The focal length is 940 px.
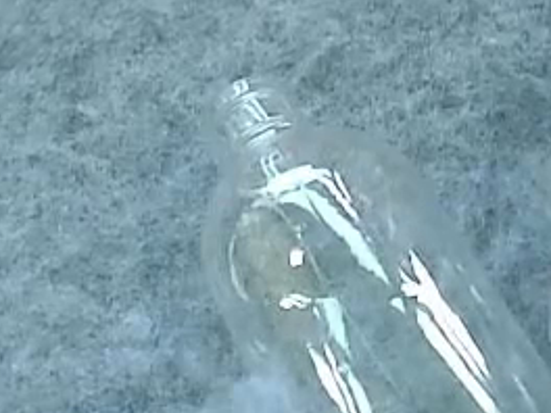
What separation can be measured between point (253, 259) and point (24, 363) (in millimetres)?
55

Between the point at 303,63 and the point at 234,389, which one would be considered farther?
the point at 303,63

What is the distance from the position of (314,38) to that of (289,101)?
1.7 centimetres

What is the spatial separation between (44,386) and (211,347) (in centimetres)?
3.3

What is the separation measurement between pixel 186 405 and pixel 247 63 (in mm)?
77

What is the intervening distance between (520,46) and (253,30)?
58mm

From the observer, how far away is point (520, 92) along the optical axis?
19.3 centimetres

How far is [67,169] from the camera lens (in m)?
0.205

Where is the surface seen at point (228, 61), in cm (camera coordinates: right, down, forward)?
(-1.0, -3.1, 21.0)

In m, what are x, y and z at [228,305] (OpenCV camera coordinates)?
(-0.009, 0.019, 0.182)

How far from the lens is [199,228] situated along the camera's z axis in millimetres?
192

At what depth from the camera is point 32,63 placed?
220 mm

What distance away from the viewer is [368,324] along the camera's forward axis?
0.501ft

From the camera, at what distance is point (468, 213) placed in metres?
0.182

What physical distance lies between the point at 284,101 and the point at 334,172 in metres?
0.048

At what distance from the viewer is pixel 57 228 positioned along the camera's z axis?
0.650ft

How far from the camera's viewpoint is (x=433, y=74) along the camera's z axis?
0.653ft

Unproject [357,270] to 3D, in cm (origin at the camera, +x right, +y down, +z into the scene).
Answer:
(1.3, 1.0, 15.4)

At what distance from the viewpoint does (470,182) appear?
0.607 ft

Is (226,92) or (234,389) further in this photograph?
(226,92)
